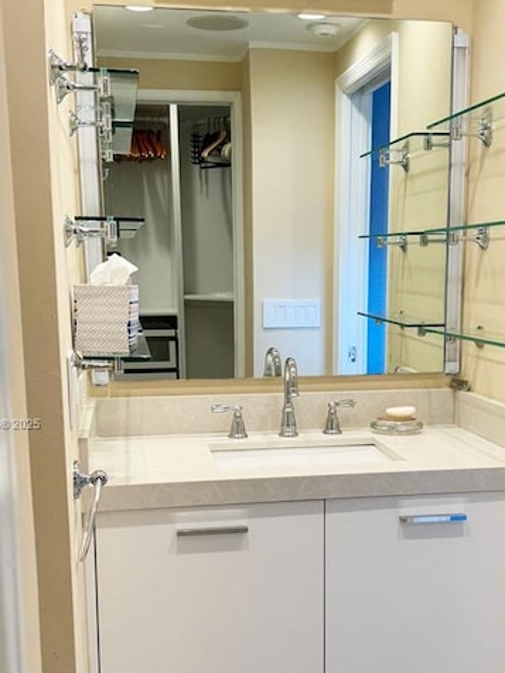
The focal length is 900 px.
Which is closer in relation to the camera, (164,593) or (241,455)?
(164,593)

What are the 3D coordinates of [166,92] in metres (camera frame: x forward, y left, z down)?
(2.47, 0.22, -0.64)

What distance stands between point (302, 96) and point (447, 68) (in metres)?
0.41

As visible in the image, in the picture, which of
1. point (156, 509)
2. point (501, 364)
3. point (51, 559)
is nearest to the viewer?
point (51, 559)

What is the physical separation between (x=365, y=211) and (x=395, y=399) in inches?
21.5

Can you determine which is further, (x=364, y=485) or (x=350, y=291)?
(x=350, y=291)

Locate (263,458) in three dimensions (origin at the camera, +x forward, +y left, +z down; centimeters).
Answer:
(239, -3, 33)

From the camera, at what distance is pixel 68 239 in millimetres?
1757

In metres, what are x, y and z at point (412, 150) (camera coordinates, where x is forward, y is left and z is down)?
(2.55, -0.45, -0.51)

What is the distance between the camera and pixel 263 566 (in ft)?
6.57

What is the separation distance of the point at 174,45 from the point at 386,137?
0.62 meters

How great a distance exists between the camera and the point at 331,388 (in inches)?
102

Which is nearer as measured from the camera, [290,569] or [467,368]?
[290,569]

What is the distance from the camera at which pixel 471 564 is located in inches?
81.5

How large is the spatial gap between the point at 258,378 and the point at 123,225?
0.57 m

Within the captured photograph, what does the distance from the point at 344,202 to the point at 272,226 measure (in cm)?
22

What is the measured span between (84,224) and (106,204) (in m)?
0.30

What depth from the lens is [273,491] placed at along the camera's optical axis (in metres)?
1.98

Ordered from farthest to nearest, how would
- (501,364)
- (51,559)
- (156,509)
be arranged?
1. (501,364)
2. (156,509)
3. (51,559)

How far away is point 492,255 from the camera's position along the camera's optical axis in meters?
2.37

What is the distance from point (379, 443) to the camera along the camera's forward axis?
7.94 feet

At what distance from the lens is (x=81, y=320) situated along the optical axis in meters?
1.72

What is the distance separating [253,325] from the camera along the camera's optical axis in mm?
2555
